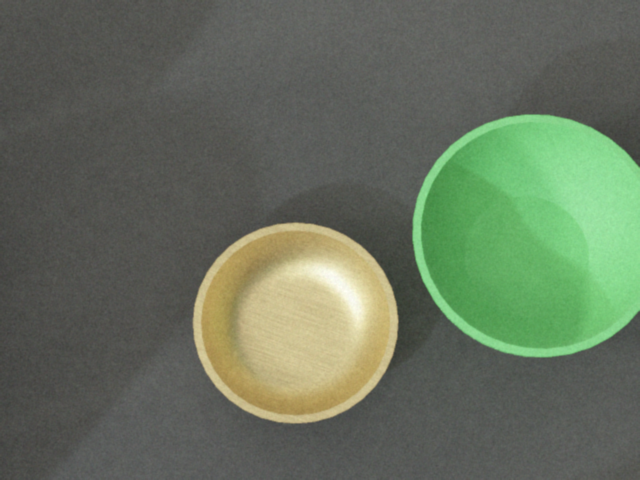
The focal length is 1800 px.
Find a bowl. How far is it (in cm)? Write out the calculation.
Location: (295, 323)
Edge pixels: (224, 252), (366, 394)
Apparent size = √((366 − 224)² + (394 − 252)²) = 201 px
Actual size ≈ 7.9 cm
Distance = focal length × actual size / apparent size = 1800 × 7.9 / 201 = 70.7 cm
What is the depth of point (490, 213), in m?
0.729
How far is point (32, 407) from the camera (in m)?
0.712
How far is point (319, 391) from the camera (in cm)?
70.7
